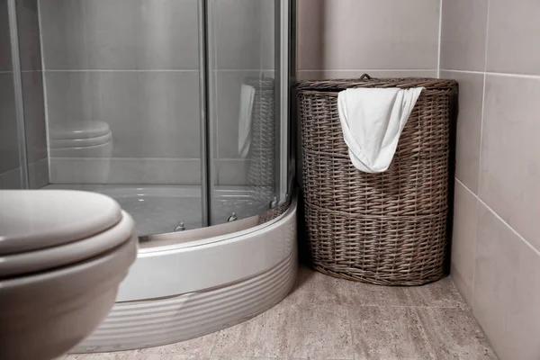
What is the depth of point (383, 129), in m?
1.592
